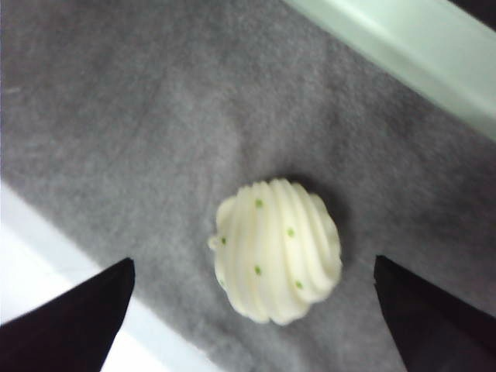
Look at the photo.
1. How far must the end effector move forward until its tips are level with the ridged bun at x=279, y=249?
1.2 centimetres
